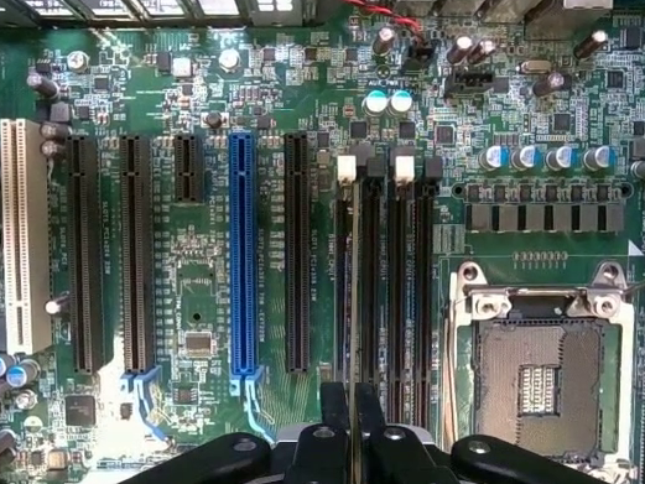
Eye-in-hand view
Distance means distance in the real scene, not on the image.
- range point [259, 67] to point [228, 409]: 13.5cm.
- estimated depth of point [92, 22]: 18.4cm.
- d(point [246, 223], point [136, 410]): 8.8cm.
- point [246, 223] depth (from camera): 18.0cm.
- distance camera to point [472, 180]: 19.2cm.
